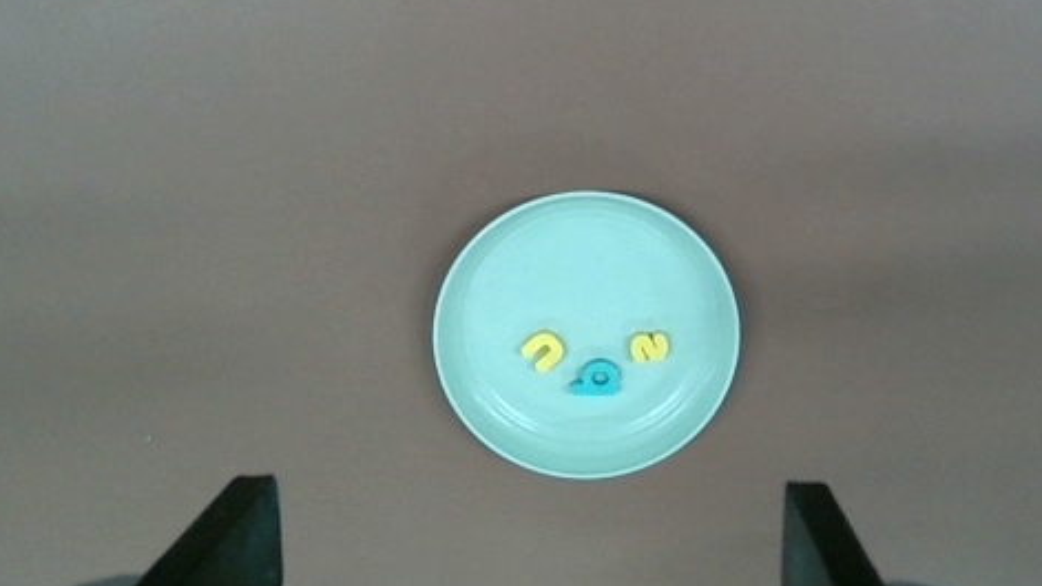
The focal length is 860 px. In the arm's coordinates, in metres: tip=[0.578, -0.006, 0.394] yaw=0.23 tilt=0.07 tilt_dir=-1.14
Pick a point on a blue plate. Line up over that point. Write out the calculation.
Blue plate: pixel (587, 308)
Spot straight below the gripper: (563, 166)
Offset right in the picture ≈ 0.015 m
Offset up in the picture ≈ -0.096 m
Picture right, in the arm's axes = (cos(yaw), sin(yaw)) = (cos(0.23), sin(0.23)) = (0.974, 0.228)
Picture up, in the arm's axes = (-sin(yaw), cos(yaw)) = (-0.228, 0.974)
Move = offset right · picture right + offset up · picture up = 0.015 · (0.974, 0.228) + (-0.096) · (-0.228, 0.974) = (0.036, -0.090) m
Goal = tip + move = (0.578, -0.006) + (0.036, -0.090) = (0.614, -0.096) m
Distance to move = √(0.036² + (-0.090)²) = 0.097 m
Lined up already (within 0.02 m)? 0.097 ≥ 0.02, so no
